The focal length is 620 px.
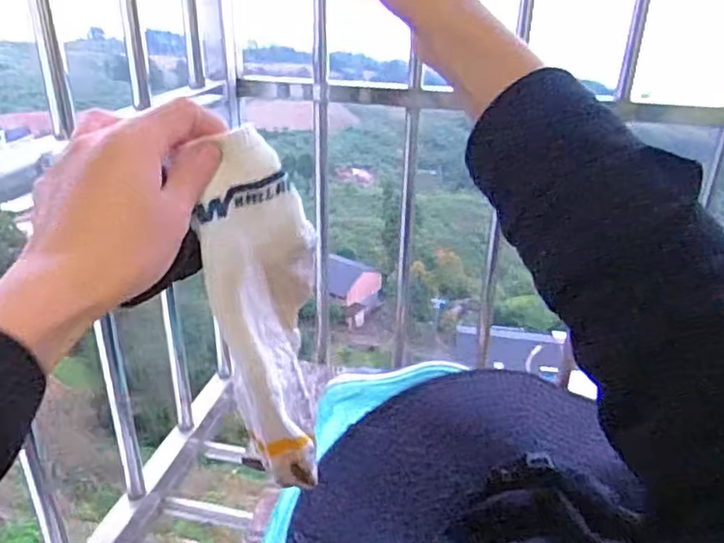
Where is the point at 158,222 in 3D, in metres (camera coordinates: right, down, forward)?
(-0.094, -0.023, 0.288)

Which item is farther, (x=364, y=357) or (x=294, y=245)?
(x=364, y=357)

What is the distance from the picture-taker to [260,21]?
2.489ft

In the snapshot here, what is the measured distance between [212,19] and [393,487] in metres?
0.547

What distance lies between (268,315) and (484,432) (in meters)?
0.362

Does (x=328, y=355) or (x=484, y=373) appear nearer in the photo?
(x=484, y=373)

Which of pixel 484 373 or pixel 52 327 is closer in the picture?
pixel 52 327

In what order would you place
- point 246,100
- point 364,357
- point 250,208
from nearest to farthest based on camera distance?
point 250,208, point 246,100, point 364,357

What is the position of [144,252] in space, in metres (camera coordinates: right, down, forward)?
(-0.099, -0.008, 0.283)

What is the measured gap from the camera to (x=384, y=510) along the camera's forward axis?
0.599 metres

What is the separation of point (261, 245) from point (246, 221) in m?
0.017

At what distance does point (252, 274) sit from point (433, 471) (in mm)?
366

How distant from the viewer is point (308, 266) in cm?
36.5

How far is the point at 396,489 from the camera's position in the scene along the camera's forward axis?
2.019ft

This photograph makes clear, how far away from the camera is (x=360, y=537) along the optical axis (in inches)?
22.60

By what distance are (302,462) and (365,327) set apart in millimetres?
544

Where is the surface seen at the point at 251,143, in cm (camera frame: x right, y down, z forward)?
(-6.0, -6.9, 33.6)

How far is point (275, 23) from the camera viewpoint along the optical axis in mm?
759

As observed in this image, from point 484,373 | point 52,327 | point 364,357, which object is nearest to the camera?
point 52,327

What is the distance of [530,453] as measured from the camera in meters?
0.602

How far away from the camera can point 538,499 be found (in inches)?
22.56

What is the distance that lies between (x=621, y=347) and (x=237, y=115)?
0.589 meters

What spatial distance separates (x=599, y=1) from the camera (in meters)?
0.686
